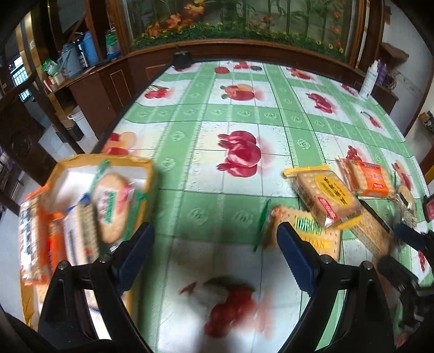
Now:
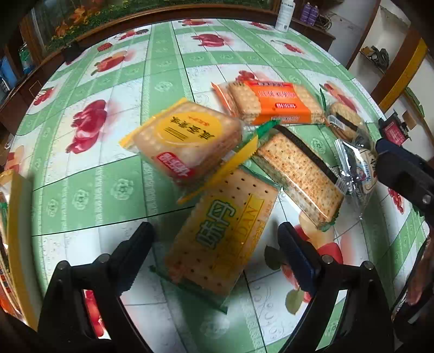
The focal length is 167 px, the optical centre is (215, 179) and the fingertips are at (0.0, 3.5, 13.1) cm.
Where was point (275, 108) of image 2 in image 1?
[373, 187]
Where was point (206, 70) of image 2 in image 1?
[329, 139]
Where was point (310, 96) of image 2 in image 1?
[388, 177]
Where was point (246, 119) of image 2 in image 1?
[358, 192]
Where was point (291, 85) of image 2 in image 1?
[379, 168]
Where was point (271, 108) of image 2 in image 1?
[371, 187]
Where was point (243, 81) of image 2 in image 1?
[356, 161]
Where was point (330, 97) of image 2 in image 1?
[397, 177]
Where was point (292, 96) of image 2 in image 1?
[380, 178]
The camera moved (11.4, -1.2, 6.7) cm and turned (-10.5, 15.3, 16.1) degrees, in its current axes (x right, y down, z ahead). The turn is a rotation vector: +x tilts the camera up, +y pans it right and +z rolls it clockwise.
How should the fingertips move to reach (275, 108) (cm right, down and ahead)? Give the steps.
Same point in image 1: (373, 187)
Lens distortion: too large to triangulate
Depth by eye: about 14.2 cm
Right of the camera: about 5.7 cm
Down from the camera: about -6.8 cm
From the fingertips = (right, down, depth) - fingertips = (5.7, -6.8, 14.2) - (0.0, 3.5, 13.1) = (5.7, -10.3, 1.1) cm
Between the fingers? no
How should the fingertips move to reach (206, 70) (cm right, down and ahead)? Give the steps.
Same point in image 1: (329, 139)
Lens distortion: too large to triangulate
Depth by eye: about 19.6 cm
Right of the camera: about -1.2 cm
Down from the camera: about -15.1 cm
From the fingertips = (right, down, depth) - fingertips = (-1.2, -15.1, 19.6) - (0.0, 3.5, 13.1) = (-1.2, -18.6, 6.5) cm
Between the fingers? no
